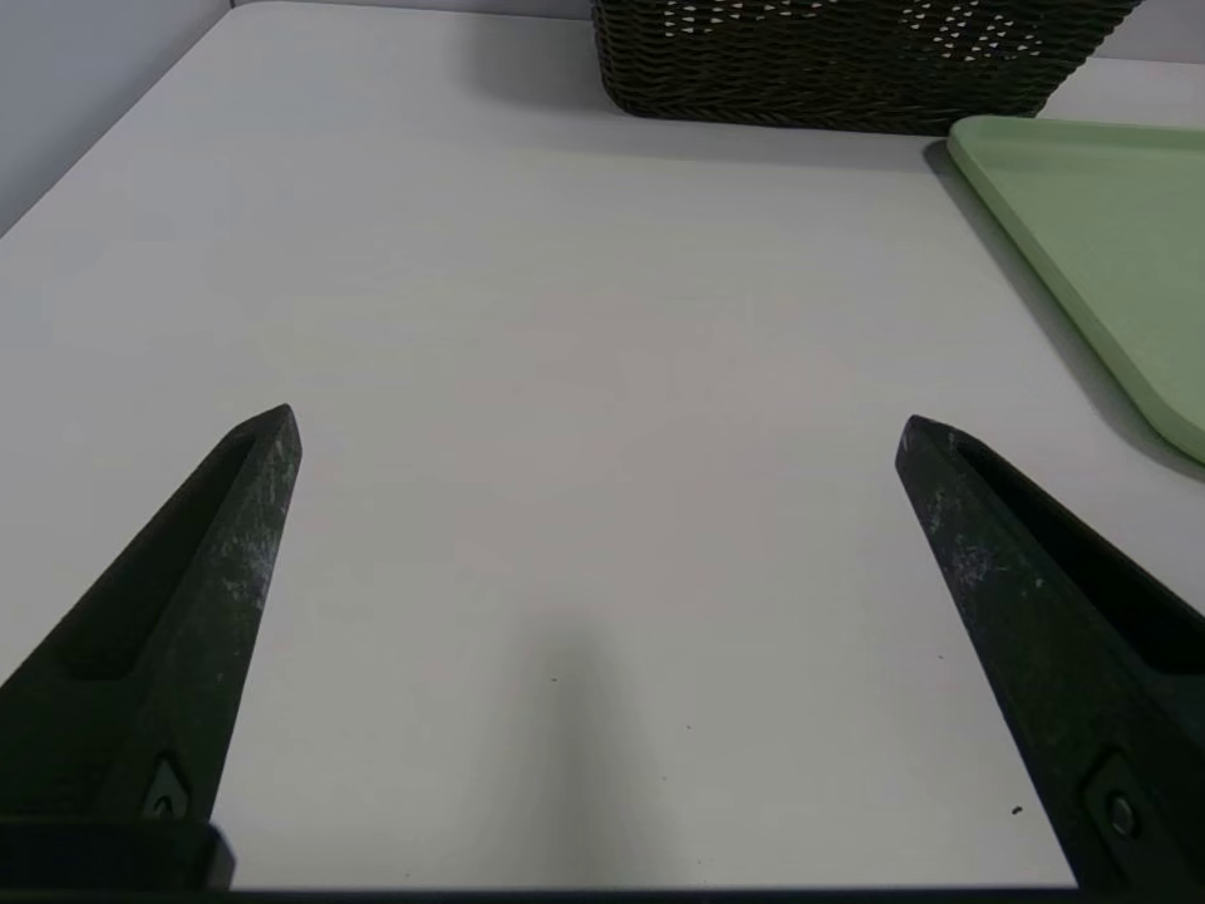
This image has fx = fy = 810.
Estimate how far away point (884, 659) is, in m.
0.203
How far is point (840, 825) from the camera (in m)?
0.172
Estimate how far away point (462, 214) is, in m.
0.356
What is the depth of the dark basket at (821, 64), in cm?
40.2
